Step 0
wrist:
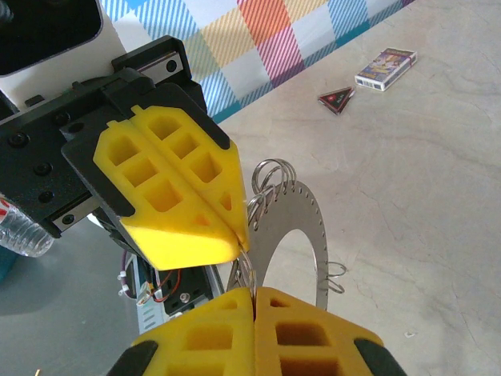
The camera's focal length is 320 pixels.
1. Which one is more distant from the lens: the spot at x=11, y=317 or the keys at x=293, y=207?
The spot at x=11, y=317
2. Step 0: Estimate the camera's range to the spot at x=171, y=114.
0.12 m
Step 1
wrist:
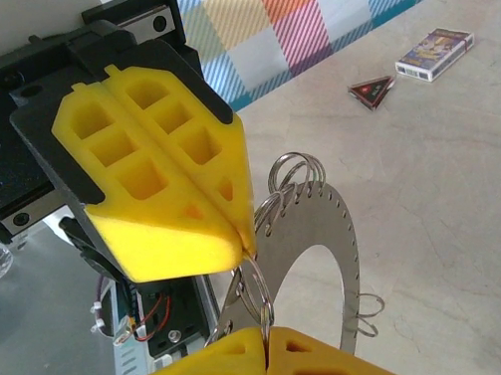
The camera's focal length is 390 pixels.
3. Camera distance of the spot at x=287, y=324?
0.38 m
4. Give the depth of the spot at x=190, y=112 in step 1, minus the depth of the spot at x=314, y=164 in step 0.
-0.38 m
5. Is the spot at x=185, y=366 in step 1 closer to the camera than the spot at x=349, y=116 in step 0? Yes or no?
Yes
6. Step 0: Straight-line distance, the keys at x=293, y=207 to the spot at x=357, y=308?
0.22 m
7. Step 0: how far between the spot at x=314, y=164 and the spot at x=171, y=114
0.39 m
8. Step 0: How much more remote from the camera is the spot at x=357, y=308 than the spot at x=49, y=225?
0.20 m
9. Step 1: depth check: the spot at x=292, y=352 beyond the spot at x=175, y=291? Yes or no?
No
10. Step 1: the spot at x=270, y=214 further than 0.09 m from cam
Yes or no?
Yes
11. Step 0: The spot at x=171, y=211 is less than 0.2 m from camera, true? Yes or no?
Yes
